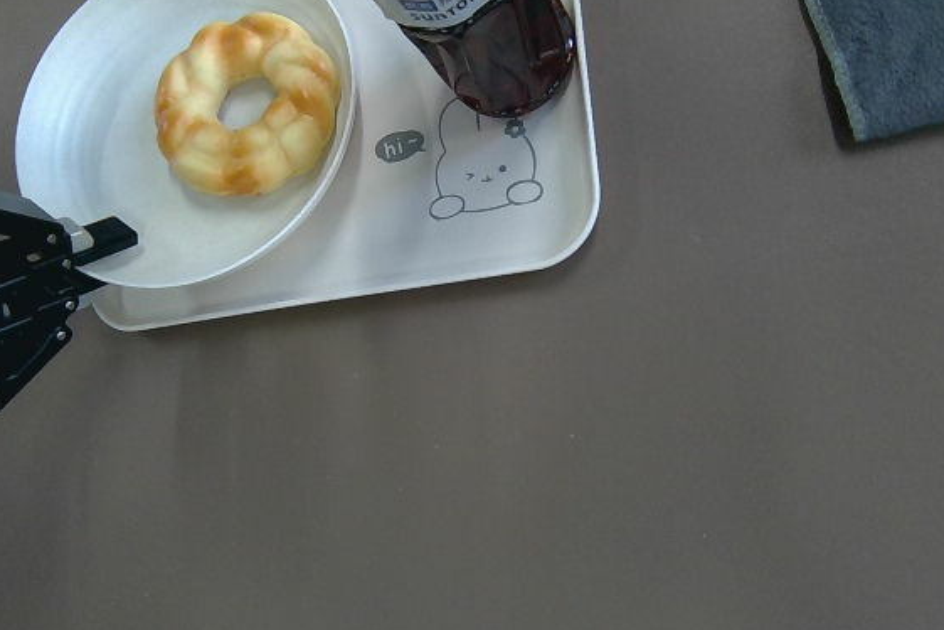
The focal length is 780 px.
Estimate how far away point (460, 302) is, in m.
0.391
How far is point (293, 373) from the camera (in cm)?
42.1
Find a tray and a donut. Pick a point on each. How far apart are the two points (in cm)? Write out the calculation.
Tray: pixel (392, 226), depth ≈ 40.6 cm
Donut: pixel (217, 159), depth ≈ 40.3 cm
Difference across the image ≈ 9.7 cm
Depth difference = 40.6 − 40.3 = 0.3 cm
Straight-line distance = √(difference across the image² + depth difference²) = √(9.7² + 0.3²) = 9.7 cm
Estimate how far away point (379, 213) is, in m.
0.409
